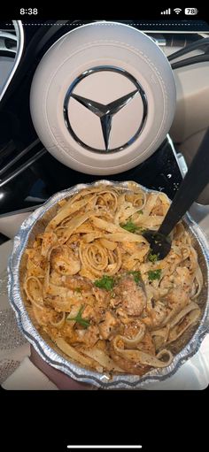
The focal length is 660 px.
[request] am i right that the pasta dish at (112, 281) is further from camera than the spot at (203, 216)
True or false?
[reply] false
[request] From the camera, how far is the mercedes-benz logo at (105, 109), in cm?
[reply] 65.0 centimetres
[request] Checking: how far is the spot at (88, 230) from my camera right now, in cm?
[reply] 70.7 centimetres
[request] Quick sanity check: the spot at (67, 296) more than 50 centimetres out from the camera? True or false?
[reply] true
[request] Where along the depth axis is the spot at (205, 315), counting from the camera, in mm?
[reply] 689 millimetres
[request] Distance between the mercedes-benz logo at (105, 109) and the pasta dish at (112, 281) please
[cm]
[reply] 18.1 centimetres
